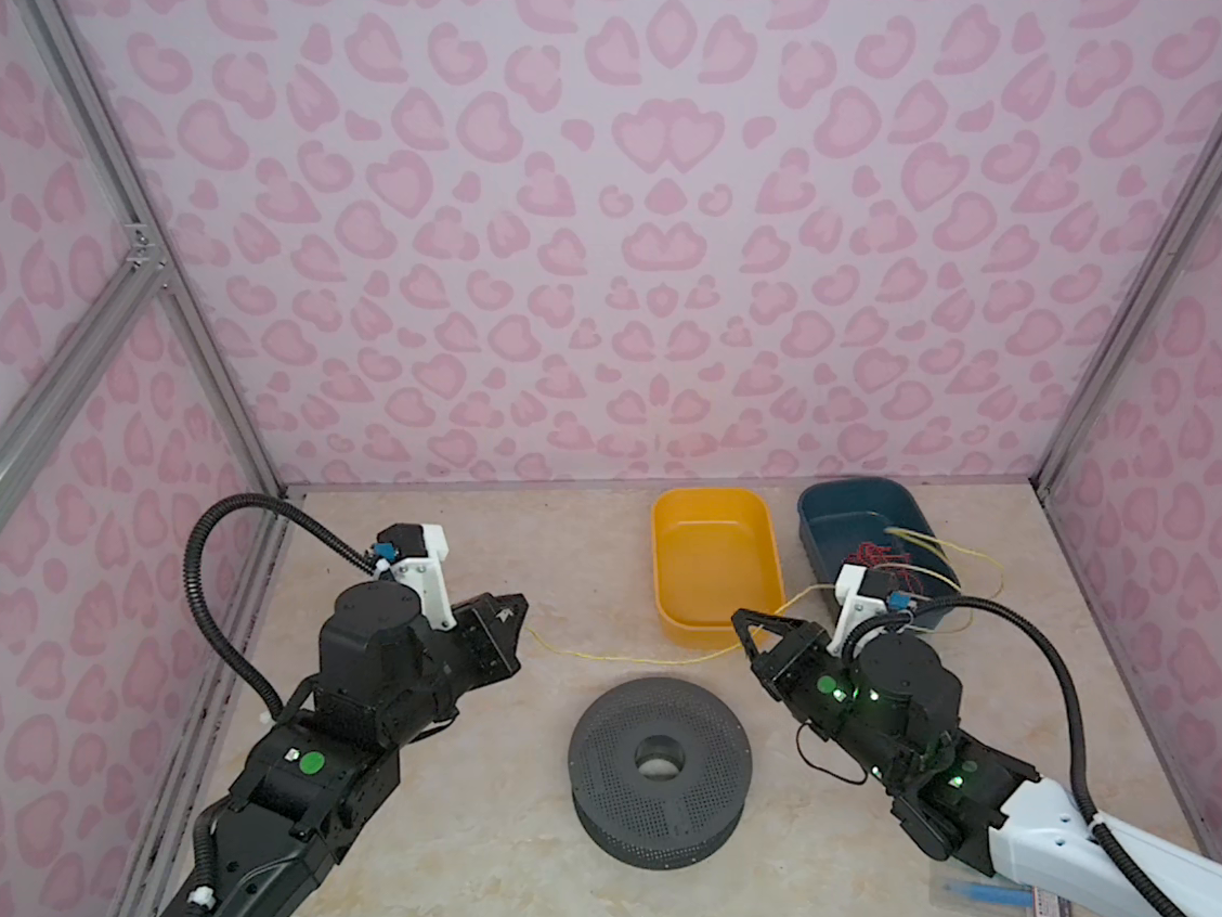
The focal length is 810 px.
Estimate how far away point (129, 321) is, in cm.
86.3
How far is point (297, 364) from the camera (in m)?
1.095
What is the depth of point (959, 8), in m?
0.798
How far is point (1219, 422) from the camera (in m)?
0.925
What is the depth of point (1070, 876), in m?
0.527
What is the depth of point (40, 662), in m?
0.798
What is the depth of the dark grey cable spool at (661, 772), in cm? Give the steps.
Edges: (661, 675), (661, 869)
Physical size ~ 20.9 cm
Size in pixels = 869 - 675 = 194 px
Distance from the camera = focal length * physical size / size in pixels = 810 * 20.9 / 194 = 87.3 cm
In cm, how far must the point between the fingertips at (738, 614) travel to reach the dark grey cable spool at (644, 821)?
24.3
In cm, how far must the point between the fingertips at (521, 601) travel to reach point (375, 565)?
15.8
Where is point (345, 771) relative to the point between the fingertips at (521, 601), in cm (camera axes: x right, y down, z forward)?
-8.4, 9.4, -22.5
